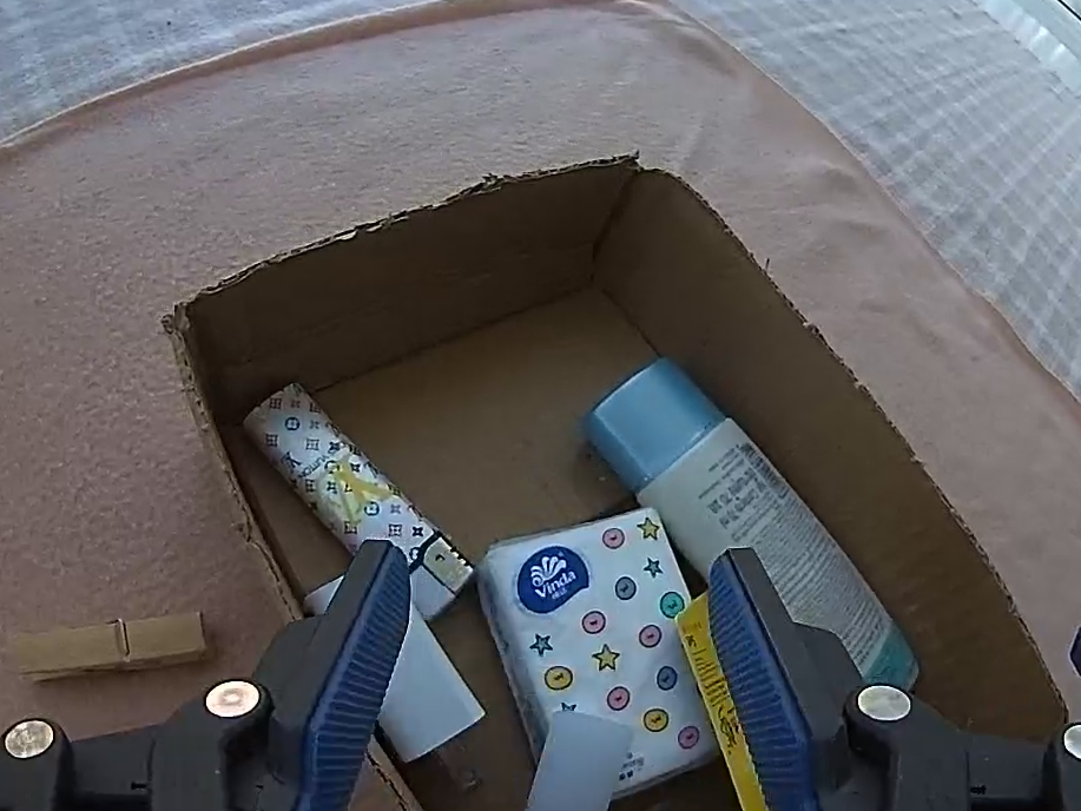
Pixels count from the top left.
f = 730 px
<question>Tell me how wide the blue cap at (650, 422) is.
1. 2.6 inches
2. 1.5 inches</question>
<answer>2.</answer>
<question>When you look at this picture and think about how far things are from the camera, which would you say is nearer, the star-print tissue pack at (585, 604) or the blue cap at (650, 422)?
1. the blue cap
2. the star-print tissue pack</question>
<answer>2.</answer>
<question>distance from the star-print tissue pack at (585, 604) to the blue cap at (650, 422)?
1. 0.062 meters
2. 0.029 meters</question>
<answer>1.</answer>
